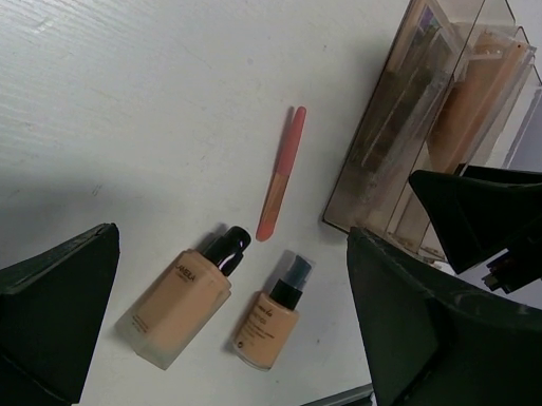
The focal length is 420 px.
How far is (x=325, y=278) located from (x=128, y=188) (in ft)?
0.814

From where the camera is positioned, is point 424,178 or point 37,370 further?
point 424,178

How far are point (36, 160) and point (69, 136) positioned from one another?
0.75 inches

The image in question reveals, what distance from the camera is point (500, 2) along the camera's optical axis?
33.9 centimetres

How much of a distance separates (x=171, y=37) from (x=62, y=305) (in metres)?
0.159

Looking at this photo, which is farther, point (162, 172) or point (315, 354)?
point (315, 354)

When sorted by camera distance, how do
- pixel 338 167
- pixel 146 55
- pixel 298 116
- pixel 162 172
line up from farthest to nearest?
1. pixel 338 167
2. pixel 298 116
3. pixel 162 172
4. pixel 146 55

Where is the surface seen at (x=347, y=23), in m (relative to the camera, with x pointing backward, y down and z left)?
(-0.305, -0.133, -0.056)

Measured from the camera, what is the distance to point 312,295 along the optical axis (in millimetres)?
413

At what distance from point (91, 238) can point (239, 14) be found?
17.2cm

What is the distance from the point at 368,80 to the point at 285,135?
10.0 cm

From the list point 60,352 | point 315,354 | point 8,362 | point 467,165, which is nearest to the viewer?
point 8,362

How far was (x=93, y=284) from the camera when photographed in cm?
12.4

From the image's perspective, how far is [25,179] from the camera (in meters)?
0.189

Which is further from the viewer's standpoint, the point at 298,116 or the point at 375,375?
the point at 298,116

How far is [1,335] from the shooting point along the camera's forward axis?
0.078 metres

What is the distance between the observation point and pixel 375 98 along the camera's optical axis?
1.183 feet

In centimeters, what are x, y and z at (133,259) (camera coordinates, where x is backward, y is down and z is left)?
(-25.0, 3.5, 8.4)

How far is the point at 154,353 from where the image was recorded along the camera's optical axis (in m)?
0.250

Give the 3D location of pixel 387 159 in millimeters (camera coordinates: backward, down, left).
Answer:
(-368, -38, -101)

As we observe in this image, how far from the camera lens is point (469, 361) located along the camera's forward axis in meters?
0.069

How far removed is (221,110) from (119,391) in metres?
0.204

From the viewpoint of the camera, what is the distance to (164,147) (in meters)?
0.236
